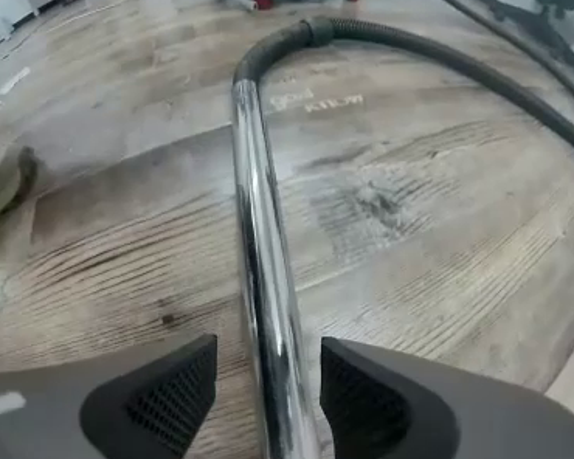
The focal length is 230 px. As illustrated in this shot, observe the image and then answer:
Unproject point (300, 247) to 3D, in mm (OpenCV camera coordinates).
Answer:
(11, 15, 192)

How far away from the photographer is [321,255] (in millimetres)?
190

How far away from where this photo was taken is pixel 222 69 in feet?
1.01

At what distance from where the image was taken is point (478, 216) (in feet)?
0.70

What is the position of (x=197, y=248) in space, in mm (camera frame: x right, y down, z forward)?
(-73, 16, 184)

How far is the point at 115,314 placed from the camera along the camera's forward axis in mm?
155

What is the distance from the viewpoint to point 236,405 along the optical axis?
0.14m

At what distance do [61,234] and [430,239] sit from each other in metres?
0.36

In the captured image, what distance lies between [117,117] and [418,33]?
0.68m

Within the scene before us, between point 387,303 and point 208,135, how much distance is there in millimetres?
241

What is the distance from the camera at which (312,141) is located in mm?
245

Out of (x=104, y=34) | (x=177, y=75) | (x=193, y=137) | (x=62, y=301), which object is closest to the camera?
(x=62, y=301)

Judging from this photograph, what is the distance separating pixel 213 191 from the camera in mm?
210

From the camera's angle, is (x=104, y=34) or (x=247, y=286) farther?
(x=104, y=34)

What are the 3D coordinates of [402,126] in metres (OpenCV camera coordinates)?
(0.146, -0.128, 0.266)

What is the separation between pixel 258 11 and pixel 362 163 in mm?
516

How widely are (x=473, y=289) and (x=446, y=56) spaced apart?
0.44 m

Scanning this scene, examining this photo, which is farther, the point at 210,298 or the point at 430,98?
the point at 430,98

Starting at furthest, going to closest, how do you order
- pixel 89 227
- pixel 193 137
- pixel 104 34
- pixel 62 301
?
pixel 104 34 → pixel 193 137 → pixel 89 227 → pixel 62 301

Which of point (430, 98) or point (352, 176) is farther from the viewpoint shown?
point (430, 98)

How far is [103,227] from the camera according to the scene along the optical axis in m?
0.19

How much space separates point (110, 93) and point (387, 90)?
0.42 meters

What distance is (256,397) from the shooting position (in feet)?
0.45
